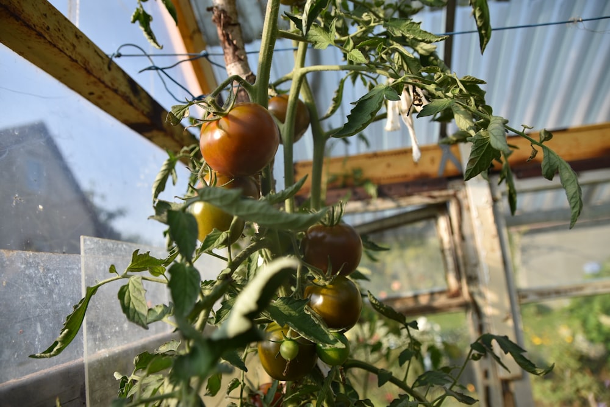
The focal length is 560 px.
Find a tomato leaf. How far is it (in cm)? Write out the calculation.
Location: (255, 298)
Edges: (220, 339), (289, 258)
Size in the image = sqrt((289 - 220)^2 + (339 - 258)^2) = 106 px
Physical size ≈ 5.9 cm
Depth = focal length * physical size / size in the image = 560 * 5.9 / 106 = 31.2 cm
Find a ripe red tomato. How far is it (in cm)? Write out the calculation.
Location: (240, 141)
Edges: (203, 158), (275, 123)
Size in the image = sqrt((275 - 203)^2 + (158 - 123)^2) = 80 px
Physical size ≈ 7.0 cm
Depth = focal length * physical size / size in the image = 560 * 7.0 / 80 = 49.0 cm
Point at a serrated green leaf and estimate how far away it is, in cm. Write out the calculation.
Location: (255, 209)
Edges: (187, 200), (316, 222)
Size in the image = sqrt((316 - 187)^2 + (222 - 200)^2) = 131 px
Physical size ≈ 8.2 cm
Depth = focal length * physical size / size in the image = 560 * 8.2 / 131 = 35.1 cm
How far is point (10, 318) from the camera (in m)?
0.501
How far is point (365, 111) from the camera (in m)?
0.491
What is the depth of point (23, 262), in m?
0.526
